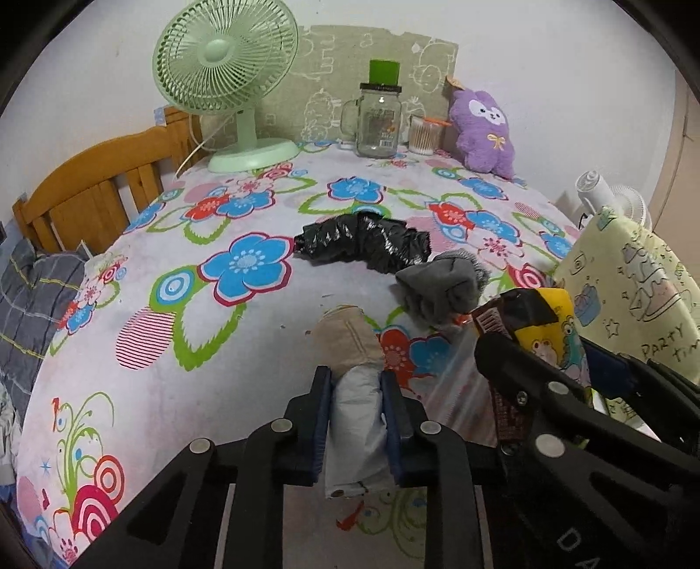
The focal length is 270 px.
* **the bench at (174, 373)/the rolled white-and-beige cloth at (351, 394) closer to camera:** The rolled white-and-beige cloth.
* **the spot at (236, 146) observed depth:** 417 mm.
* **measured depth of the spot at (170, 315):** 169 mm.
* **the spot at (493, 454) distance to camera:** 64 mm.
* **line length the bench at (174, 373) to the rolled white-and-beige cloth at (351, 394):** 117 mm.
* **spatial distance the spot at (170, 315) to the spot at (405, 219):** 239 mm.
